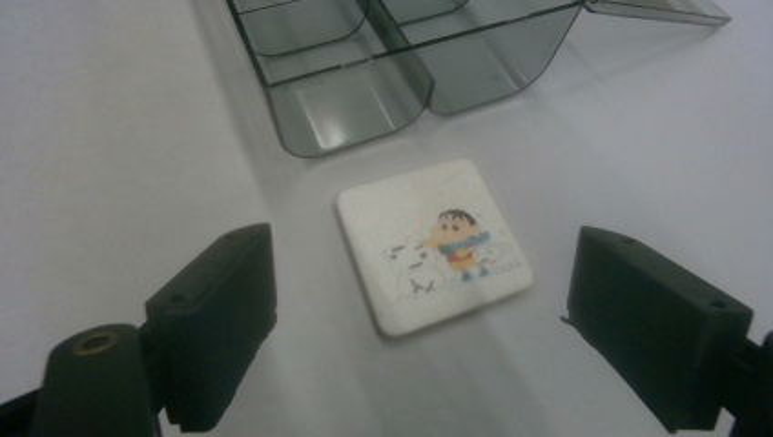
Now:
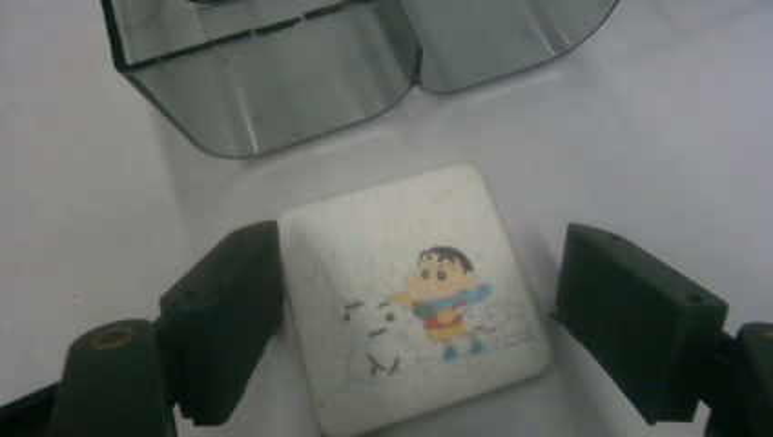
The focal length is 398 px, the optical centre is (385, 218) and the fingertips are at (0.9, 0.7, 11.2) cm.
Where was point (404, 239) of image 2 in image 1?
[428, 206]
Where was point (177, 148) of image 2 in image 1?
[257, 152]
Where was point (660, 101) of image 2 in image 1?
[591, 119]
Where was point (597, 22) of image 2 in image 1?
[542, 68]
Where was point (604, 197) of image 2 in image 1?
[561, 180]
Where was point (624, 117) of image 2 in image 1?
[568, 130]
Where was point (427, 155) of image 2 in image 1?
[436, 155]
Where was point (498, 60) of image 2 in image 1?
[480, 93]
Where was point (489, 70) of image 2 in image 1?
[474, 99]
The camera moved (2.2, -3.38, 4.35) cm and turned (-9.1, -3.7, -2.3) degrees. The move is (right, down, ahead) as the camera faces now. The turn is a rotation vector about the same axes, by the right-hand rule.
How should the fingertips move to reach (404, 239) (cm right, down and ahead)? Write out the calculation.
Same point in image 1: (428, 206)
Lens distortion: small
Corrected for the turn = (428, 206) rotated by (9.1, 3.7, 2.3) degrees = (457, 144)
Shift in y = 144 - 239 = -95 px
Pixels from centre = 144 - 218 = -74 px
Depth = (focal length · move down - pixels from centre · move ahead) / shift = (398 · (-3.38) - (-74) · 4.35) / (-95) = (-1345.24 - (-321.9)) / (-95) = -1023.34 / (-95) = 10.8 cm
Right of the camera = (x - centre x) · depth / focal length = (404 - 385) · 10.8 / 398 = 0.5 cm
Down from the camera = (y - centre y) · depth / focal length = (239 - 218) · 10.8 / 398 = 0.6 cm
From the fingertips = (right, down, depth) - fingertips = (0.5, 0.6, 10.8) - (0.9, 0.7, 11.2) = (-0.4, -0.1, -0.4) cm
Is that point where the fingertips would close? yes
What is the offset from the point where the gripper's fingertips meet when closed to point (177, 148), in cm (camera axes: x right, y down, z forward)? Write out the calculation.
Same point in image 1: (257, 152)
Lens distortion: small
Corrected for the turn = (257, 152) rotated by (9.1, 3.7, 2.3) degrees = (284, 82)
Shift in x = 284 - 177 = 107 px
Pixels from centre = 284 - 385 = -101 px
Depth = (focal length · move right - pixels from centre · move ahead) / shift = (398 · 2.2 - (-101) · 4.35) / 107 = (875.6 - (-439.35)) / 107 = 1314.95 / 107 = 12.3 cm
Right of the camera = (x - centre x) · depth / focal length = (177 - 385) · 12.3 / 398 = -6.4 cm
Down from the camera = (y - centre y) · depth / focal length = (148 - 218) · 12.3 / 398 = -2.2 cm
From the fingertips = (right, down, depth) - fingertips = (-6.4, -2.2, 12.3) - (0.9, 0.7, 11.2) = (-7.3, -2.9, 1.1) cm
Is that point where the fingertips would close? no
